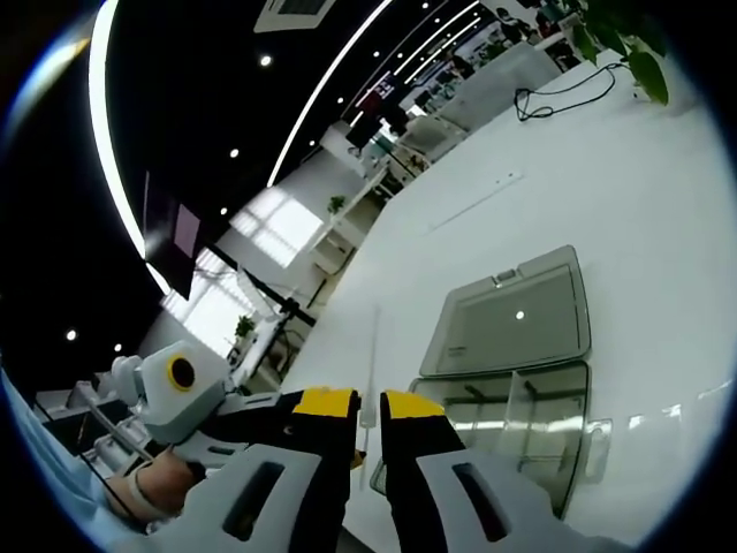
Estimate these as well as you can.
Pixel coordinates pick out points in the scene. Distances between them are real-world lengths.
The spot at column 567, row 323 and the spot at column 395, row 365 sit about 24 cm from each other.
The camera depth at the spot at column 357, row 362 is 43 cm.
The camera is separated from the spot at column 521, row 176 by 36 cm.
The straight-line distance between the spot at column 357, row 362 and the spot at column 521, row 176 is 46 cm.
